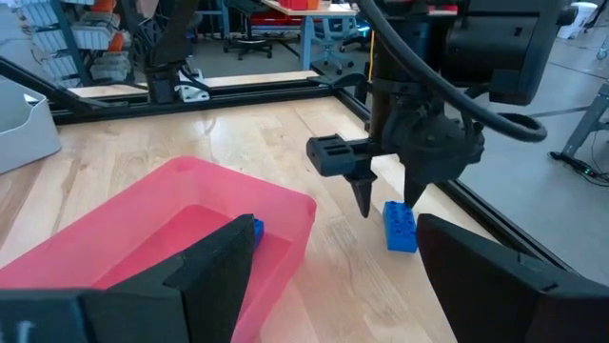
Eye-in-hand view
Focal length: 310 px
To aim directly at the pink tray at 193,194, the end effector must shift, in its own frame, down.
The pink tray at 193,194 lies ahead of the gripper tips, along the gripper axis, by 25.4 cm.
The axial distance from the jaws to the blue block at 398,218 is 22.6 cm.
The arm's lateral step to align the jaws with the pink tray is 15.1 cm left.
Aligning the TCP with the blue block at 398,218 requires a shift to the right.
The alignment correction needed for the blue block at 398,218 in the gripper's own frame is 9.8 cm right and 12.2 cm down.
